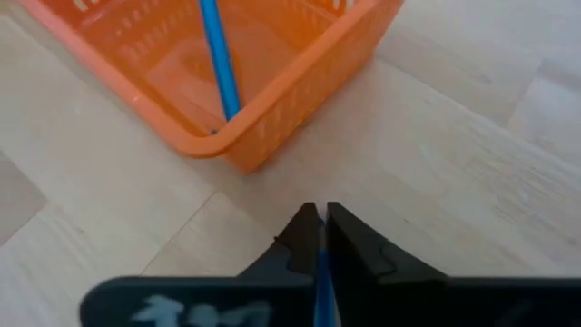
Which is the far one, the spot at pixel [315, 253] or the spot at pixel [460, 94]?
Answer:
the spot at pixel [460, 94]
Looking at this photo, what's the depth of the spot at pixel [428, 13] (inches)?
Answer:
about 5.2 inches
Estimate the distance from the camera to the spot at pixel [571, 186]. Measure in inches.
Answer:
about 4.1 inches
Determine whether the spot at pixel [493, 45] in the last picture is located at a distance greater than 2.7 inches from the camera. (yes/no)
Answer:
yes
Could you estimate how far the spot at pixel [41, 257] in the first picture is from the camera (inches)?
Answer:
about 3.8 inches
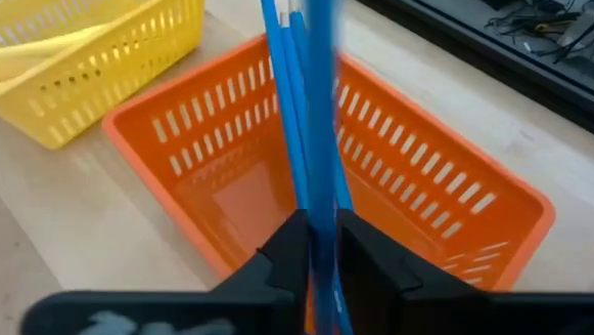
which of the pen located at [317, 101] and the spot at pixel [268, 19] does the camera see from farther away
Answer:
the spot at pixel [268, 19]
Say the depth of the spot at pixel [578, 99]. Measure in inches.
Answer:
about 9.1 inches
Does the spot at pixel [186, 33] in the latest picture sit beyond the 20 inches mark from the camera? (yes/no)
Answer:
no
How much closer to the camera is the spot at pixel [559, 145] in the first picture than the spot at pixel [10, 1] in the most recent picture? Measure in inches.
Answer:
3.7 inches
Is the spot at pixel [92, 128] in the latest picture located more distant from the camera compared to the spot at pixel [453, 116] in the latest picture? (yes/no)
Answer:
no
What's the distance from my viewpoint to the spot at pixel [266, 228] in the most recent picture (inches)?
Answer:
about 6.8 inches
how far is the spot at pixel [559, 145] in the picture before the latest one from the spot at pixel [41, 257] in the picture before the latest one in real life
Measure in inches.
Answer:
about 7.5 inches
